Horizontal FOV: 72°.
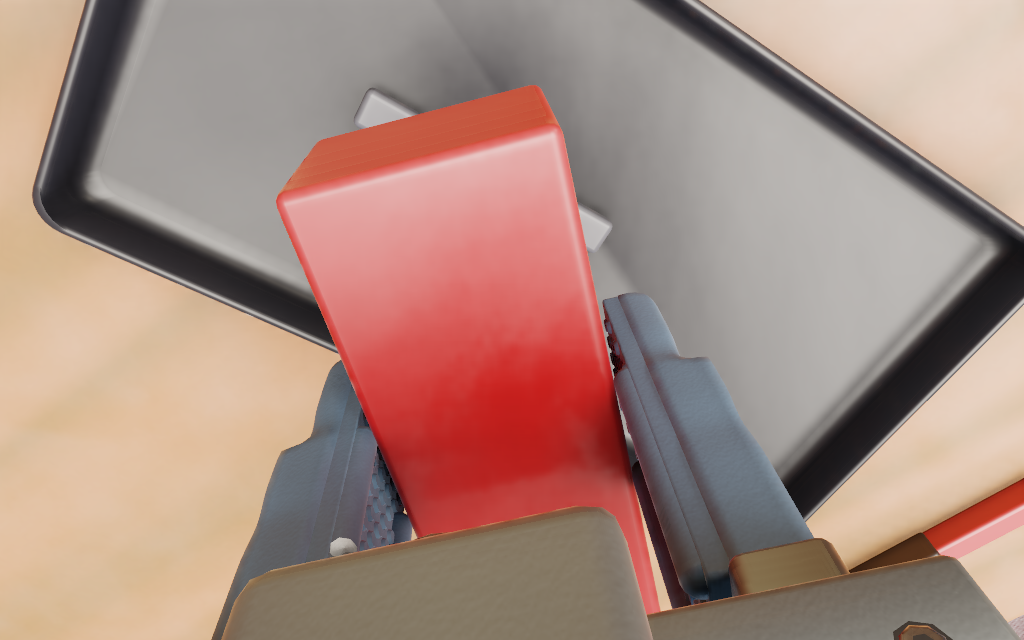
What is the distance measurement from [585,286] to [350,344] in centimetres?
4.0

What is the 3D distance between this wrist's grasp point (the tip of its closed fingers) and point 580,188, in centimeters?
8.7

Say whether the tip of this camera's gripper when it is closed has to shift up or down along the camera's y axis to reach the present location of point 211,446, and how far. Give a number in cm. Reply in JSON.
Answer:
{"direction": "down", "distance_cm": 3.5}

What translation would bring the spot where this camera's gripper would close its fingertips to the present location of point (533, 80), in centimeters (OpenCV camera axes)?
(0.9, -8.3, 4.7)

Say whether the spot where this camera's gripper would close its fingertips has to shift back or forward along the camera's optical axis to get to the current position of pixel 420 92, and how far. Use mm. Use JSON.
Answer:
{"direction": "forward", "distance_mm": 47}

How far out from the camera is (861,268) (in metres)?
0.241

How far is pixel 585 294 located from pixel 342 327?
0.041 metres

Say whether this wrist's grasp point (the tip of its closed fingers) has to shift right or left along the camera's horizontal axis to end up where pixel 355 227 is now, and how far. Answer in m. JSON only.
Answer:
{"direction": "left", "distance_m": 0.022}

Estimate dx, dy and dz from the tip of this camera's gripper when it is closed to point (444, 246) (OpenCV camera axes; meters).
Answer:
(-0.008, -0.024, -0.048)

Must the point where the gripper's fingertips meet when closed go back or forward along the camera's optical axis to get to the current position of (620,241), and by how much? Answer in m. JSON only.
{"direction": "forward", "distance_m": 0.073}

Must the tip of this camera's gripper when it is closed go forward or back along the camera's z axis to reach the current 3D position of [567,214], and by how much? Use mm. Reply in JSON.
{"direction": "back", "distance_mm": 49}

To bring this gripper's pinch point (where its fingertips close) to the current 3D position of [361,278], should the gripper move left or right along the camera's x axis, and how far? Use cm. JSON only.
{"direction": "left", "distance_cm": 2.2}

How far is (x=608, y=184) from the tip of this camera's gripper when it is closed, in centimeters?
9.1

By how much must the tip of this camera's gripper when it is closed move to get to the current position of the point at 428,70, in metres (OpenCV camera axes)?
(-0.022, -0.085, 0.044)

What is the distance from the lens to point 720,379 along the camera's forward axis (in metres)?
0.116

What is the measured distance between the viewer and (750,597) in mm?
69

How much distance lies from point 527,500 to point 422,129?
0.236 feet

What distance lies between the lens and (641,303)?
0.468ft

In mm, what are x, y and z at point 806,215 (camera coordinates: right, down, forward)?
(97, -34, 230)

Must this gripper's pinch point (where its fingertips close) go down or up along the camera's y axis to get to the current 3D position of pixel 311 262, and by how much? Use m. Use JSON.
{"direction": "up", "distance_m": 0.022}
